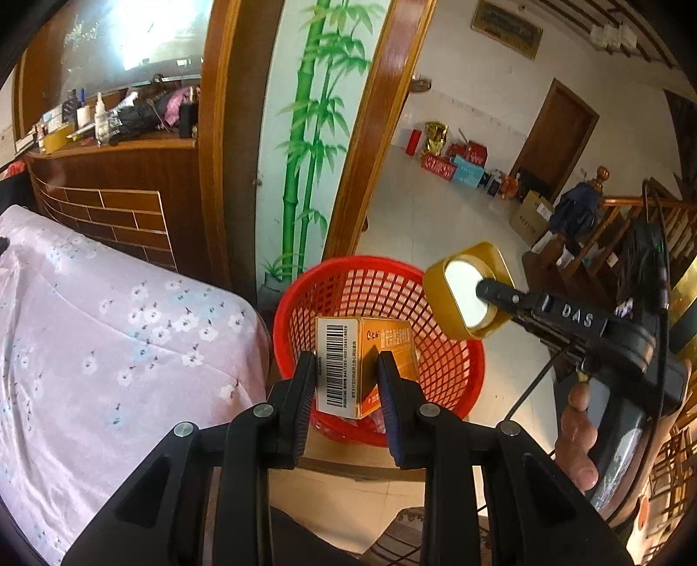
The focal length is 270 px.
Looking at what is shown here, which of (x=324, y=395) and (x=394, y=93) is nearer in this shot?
(x=324, y=395)

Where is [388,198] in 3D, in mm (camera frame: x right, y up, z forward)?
(361, 800, 2230)

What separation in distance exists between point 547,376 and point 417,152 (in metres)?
3.216

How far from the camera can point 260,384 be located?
0.263 meters

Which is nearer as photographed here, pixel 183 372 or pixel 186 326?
pixel 183 372

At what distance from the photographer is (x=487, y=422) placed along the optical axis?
1033 mm

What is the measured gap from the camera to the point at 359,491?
0.736 meters

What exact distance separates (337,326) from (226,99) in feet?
1.297

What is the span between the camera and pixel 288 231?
2.044 feet

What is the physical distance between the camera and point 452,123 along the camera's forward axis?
9.789 feet

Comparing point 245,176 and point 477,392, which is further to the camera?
point 245,176

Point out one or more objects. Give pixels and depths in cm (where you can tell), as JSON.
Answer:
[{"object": "barcode", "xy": [335, 365], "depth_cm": 11.3}, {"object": "red plastic mesh basket", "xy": [453, 366]}]

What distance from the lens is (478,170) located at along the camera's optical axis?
2.968 metres

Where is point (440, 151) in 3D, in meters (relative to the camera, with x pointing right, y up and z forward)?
(1.261, 1.868, 3.109)

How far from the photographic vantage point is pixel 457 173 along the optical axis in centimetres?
306.2

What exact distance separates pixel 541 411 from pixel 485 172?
3.250 meters

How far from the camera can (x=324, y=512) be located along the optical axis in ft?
2.174

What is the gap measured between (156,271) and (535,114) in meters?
4.372
